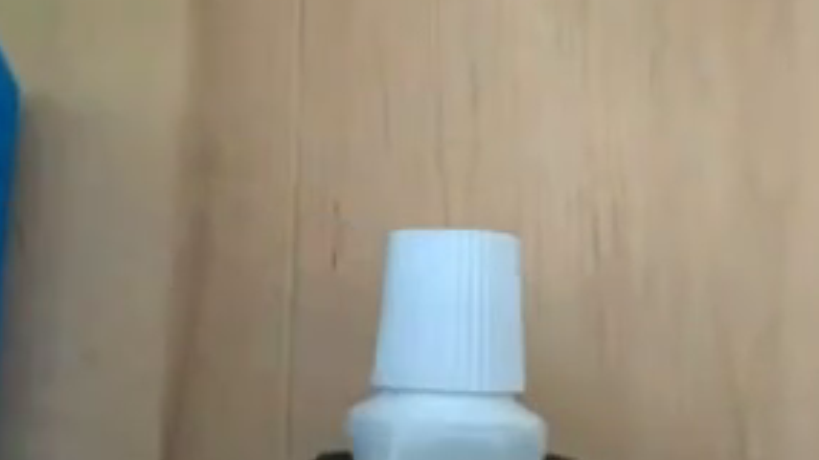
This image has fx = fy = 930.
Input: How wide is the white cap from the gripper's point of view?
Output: 1.5 centimetres
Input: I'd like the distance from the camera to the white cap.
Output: 9.8 centimetres
